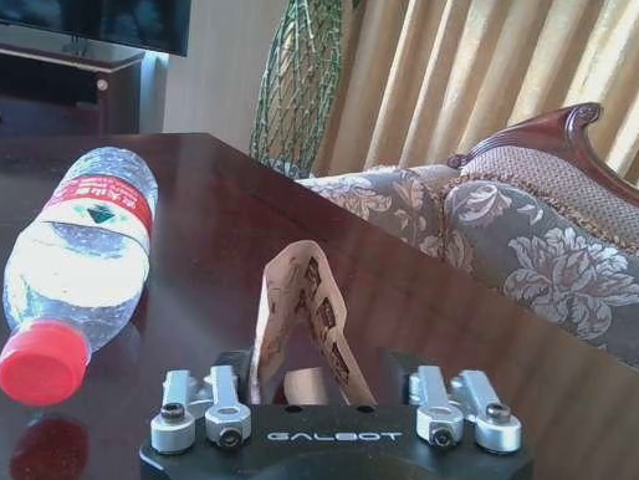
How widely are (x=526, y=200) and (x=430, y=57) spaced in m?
1.193

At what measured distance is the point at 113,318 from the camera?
238 mm

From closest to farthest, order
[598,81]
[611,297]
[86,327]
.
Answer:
[86,327] < [611,297] < [598,81]

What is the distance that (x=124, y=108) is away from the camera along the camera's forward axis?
7.286 feet

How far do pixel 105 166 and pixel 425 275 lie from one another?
0.848ft

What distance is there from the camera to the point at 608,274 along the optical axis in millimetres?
1157

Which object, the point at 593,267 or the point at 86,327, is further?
the point at 593,267

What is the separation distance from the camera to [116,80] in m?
2.067

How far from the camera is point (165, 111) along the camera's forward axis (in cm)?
246.0

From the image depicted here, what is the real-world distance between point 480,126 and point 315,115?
74.9 centimetres

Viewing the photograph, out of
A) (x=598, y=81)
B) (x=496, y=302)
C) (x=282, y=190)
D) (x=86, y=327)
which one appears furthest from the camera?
(x=598, y=81)

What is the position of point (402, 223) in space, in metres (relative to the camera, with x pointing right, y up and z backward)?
(0.219, 0.044, -1.309)

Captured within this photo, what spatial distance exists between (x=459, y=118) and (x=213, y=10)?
51.78 inches

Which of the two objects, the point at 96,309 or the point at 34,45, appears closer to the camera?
the point at 96,309

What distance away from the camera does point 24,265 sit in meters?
0.224

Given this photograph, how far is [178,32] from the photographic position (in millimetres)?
2087

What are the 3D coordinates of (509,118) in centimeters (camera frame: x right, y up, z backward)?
(79.3, 50.8, -208.6)

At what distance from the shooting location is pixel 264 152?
2072 mm

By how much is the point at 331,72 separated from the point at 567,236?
1.089 meters

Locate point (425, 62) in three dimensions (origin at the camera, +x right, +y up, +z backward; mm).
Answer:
(491, 822, -2294)

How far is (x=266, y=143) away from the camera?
2.066m

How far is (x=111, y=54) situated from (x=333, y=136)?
3.901 ft

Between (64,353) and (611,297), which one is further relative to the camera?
(611,297)
